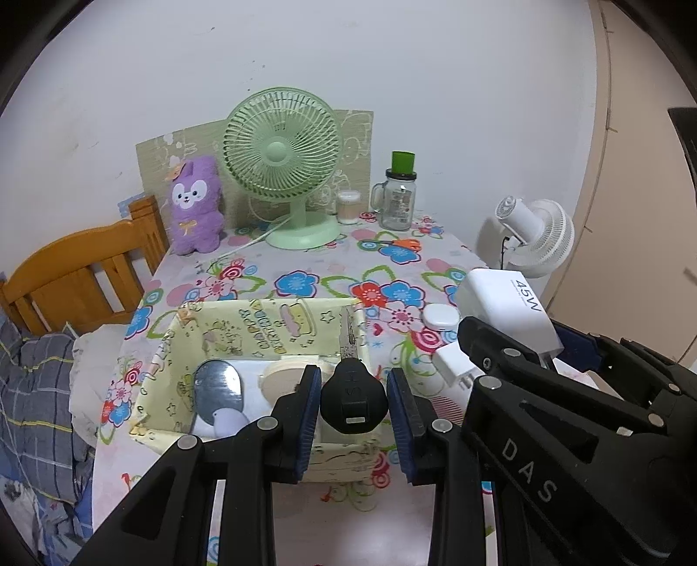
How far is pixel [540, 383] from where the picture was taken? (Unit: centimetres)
6.6 cm

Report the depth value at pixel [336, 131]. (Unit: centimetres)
37.7 cm

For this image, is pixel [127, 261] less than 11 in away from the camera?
no

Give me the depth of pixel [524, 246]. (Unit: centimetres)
72.7 cm

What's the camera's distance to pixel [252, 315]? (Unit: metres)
0.262 m

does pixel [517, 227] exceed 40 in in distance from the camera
no

